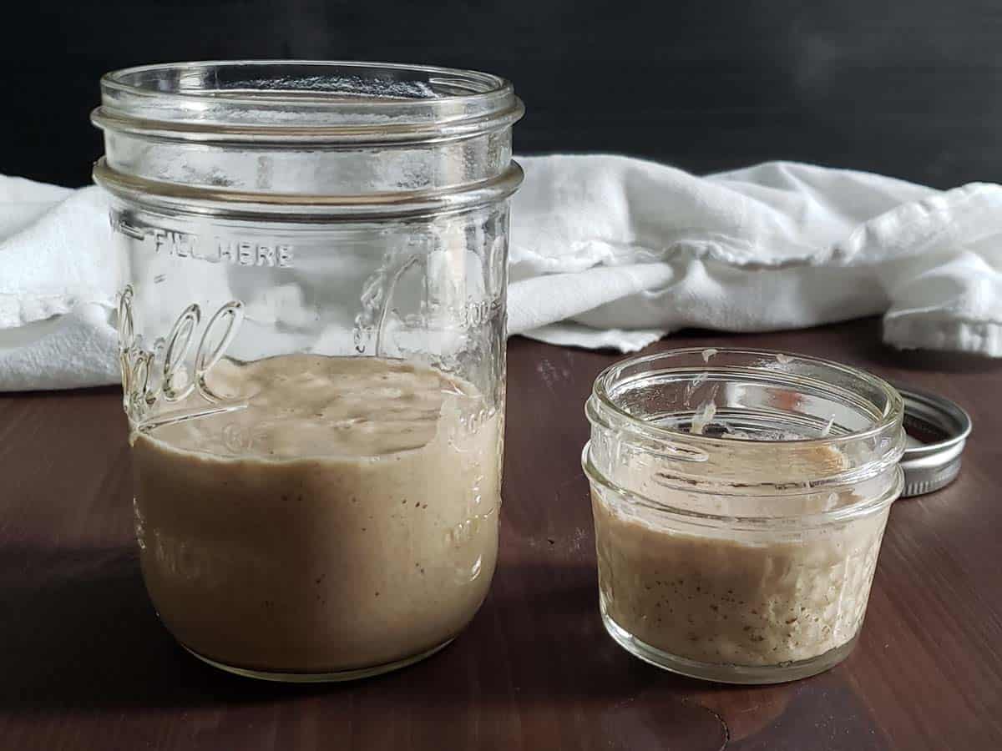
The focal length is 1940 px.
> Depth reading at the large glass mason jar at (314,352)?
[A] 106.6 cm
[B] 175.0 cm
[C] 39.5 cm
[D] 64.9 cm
[C] 39.5 cm
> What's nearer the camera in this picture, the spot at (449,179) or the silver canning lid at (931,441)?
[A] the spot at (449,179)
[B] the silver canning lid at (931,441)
[A] the spot at (449,179)
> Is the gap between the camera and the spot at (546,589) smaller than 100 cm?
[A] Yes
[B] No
[A] Yes
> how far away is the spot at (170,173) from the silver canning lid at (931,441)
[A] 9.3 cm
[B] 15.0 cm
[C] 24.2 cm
[C] 24.2 cm
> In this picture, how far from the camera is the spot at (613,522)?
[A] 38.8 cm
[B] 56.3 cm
[A] 38.8 cm
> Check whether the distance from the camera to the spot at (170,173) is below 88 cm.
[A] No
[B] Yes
[B] Yes
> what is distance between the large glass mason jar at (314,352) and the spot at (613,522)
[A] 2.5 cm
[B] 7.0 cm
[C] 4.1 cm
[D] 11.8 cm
[B] 7.0 cm
